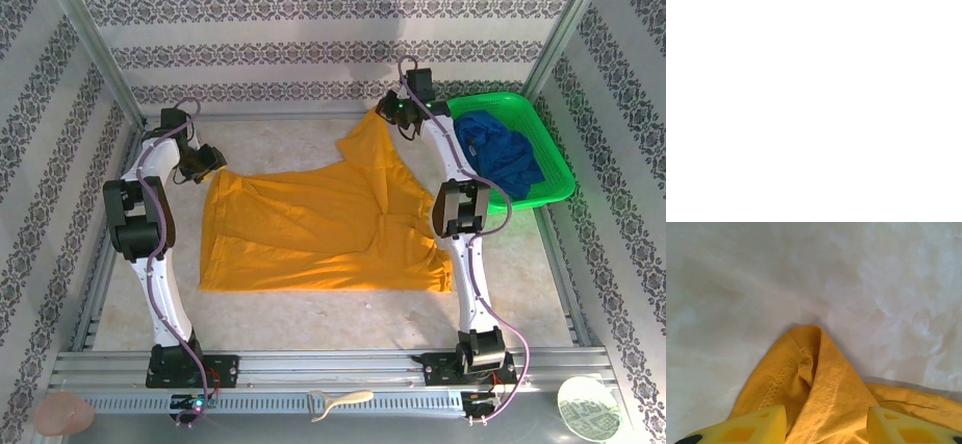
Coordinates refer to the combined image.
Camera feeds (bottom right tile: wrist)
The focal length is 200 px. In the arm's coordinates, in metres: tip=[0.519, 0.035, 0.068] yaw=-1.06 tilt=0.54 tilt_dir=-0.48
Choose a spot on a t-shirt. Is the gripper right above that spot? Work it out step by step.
T-shirt: pixel (818, 387)
Spot straight below the gripper: (800, 388)
Offset right in the image ≈ 0.009 m
Offset up in the image ≈ 0.002 m
Image right, in the arm's axes = (cos(yaw), sin(yaw)) = (cos(-1.06), sin(-1.06)) = (0.489, -0.872)
Image up, in the arm's axes = (-sin(yaw), cos(yaw)) = (0.872, 0.489)
Move = offset right · image right + offset up · image up = 0.009 · (0.489, -0.872) + 0.002 · (0.872, 0.489) = (0.006, -0.007) m
Target = tip + move = (0.519, 0.035) + (0.006, -0.007) = (0.525, 0.028) m
Length of the move = √(0.006² + (-0.007)²) = 0.009 m
Lined up (within 0.02 m)? 0.009 < 0.02, so yes
